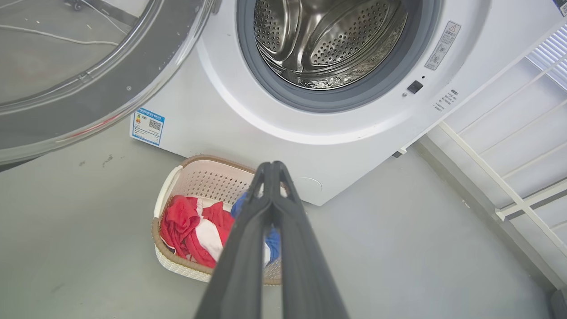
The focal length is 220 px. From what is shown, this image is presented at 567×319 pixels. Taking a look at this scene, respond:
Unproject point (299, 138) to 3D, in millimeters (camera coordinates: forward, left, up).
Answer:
(538, -38, 51)

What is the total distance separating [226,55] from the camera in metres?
0.414

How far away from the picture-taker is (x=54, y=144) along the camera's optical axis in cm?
19.8

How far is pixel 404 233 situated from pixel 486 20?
2.735 feet

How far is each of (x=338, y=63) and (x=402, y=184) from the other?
773 millimetres

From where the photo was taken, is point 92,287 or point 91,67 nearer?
point 91,67

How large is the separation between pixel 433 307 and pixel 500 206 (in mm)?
1291

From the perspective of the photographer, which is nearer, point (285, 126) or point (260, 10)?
point (285, 126)

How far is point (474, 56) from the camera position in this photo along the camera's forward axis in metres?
0.373

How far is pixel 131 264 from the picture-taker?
0.429m

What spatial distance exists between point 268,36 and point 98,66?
58.9 cm

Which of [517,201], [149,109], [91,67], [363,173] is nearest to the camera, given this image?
[91,67]

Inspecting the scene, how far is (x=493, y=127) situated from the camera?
56.52 inches

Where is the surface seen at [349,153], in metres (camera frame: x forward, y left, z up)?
(0.560, -0.166, 0.015)

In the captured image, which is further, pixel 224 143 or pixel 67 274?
pixel 224 143

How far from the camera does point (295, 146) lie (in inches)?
21.75

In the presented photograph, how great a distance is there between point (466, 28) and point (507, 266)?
151.6 centimetres

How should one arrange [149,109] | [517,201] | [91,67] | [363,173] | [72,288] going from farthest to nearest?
[517,201] > [363,173] > [149,109] > [72,288] > [91,67]

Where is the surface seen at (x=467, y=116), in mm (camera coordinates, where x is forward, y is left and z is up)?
(1537, -1314, 307)

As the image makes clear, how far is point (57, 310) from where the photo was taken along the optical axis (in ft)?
1.118

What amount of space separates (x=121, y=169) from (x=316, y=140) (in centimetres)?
47.8

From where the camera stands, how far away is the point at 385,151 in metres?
0.549

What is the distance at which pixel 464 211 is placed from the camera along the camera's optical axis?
135.5 cm
